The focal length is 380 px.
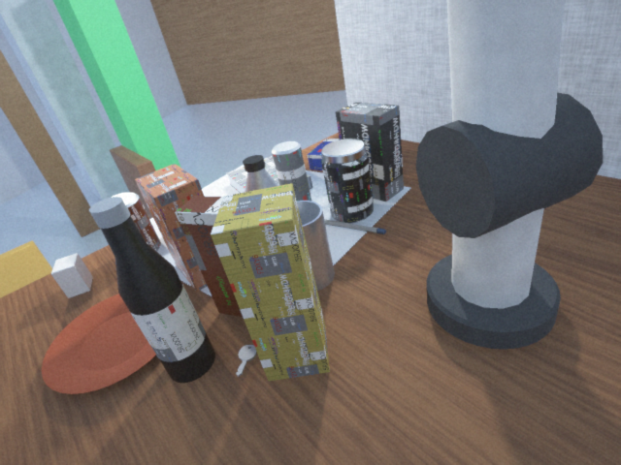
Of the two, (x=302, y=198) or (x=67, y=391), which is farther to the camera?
(x=302, y=198)

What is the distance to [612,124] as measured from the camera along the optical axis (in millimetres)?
645

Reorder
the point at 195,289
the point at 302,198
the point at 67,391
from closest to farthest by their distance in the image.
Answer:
the point at 67,391 → the point at 195,289 → the point at 302,198

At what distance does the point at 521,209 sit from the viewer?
33.2 cm

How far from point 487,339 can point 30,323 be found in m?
0.668

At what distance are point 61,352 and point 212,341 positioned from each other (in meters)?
0.213

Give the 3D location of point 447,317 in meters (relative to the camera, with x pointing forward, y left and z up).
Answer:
(0.429, -0.155, -0.096)

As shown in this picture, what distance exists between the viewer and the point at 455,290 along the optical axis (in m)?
0.450

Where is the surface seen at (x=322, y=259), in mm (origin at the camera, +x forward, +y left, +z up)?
(527, -17, -37)

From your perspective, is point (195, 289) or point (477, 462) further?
point (195, 289)

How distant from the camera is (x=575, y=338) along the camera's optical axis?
41.0 cm

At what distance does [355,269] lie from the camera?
57.2 cm

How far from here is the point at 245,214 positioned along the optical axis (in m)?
0.342

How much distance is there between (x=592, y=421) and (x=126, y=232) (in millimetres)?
458

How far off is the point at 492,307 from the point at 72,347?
1.804 feet

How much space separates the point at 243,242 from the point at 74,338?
1.241 feet

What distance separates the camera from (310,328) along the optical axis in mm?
391

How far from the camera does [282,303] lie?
0.371 meters

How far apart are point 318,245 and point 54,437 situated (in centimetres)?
37.5

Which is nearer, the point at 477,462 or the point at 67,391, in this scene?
the point at 477,462

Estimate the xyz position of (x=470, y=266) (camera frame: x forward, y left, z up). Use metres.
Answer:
(0.407, -0.170, -0.037)

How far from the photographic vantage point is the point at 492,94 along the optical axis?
0.306m

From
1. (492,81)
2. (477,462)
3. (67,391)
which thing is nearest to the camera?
(492,81)
